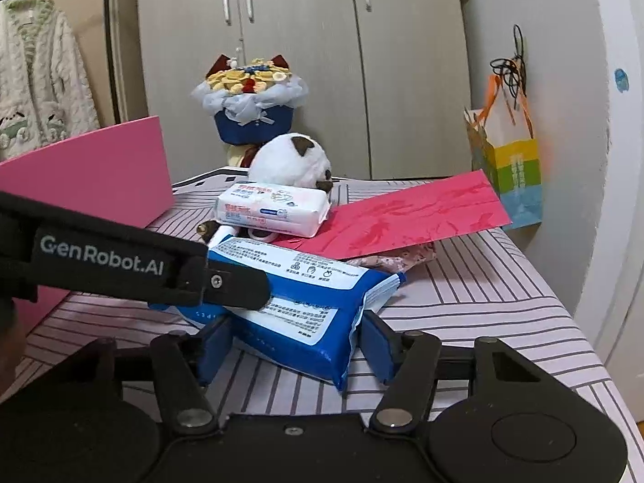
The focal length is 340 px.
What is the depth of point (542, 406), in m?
0.05
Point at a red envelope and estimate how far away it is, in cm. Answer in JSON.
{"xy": [458, 205], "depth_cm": 19.6}
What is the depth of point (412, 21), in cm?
83.0
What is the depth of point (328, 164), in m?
0.30
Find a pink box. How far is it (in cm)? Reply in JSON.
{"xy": [112, 172], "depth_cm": 27.5}
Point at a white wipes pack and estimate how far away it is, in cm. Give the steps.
Location: (271, 207)
Edges: (217, 199), (327, 215)
Apparent span = √((327 − 217)² + (215 − 199)²) = 111 px
Actual span ≈ 8.3 cm
Distance from the camera = focal length × actual span ÷ apparent span = 340 × 8.3 ÷ 111 = 25.4 cm
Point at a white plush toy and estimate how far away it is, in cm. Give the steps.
Location: (291, 160)
Edges: (255, 154), (330, 165)
Apparent span = √((330 − 255)² + (165 − 154)²) = 76 px
Actual span ≈ 6.8 cm
Distance from the camera = focal length × actual span ÷ apparent span = 340 × 6.8 ÷ 76 = 30.4 cm
